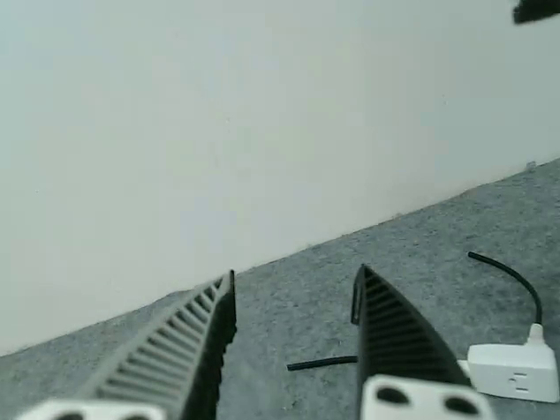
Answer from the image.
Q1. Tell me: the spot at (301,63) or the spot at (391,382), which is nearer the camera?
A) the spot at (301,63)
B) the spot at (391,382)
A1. B

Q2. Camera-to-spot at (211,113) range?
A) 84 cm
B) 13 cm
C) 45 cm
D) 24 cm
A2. C

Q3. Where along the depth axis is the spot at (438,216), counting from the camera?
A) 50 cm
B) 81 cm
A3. A

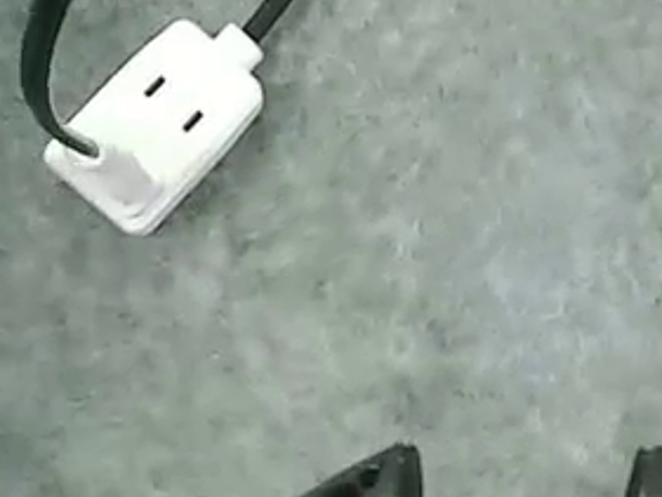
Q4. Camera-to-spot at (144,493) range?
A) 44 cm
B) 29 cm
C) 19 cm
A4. B

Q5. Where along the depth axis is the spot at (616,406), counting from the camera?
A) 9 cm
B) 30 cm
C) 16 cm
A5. B

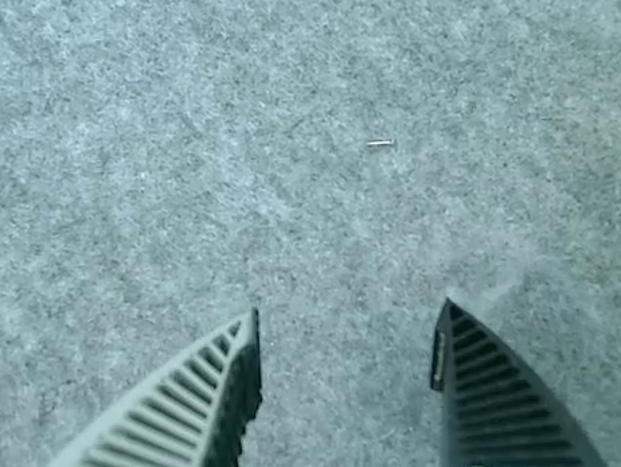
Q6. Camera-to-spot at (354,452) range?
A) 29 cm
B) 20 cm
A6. B

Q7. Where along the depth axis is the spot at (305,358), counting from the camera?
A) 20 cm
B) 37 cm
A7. A

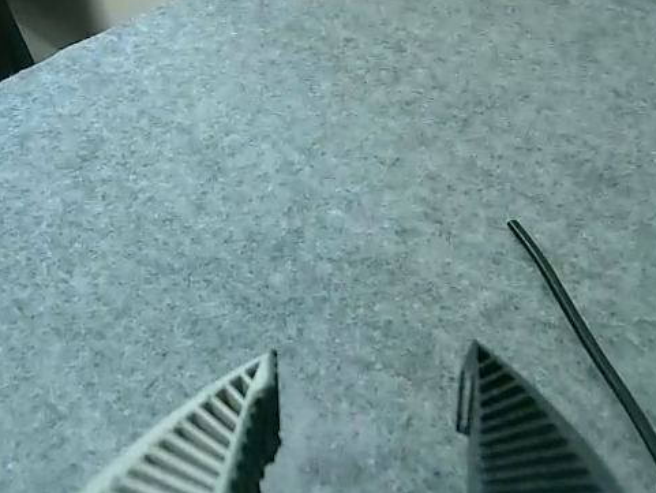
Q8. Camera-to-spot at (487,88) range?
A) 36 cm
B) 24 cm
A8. A

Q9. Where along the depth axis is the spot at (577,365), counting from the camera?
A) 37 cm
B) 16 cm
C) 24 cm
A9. C

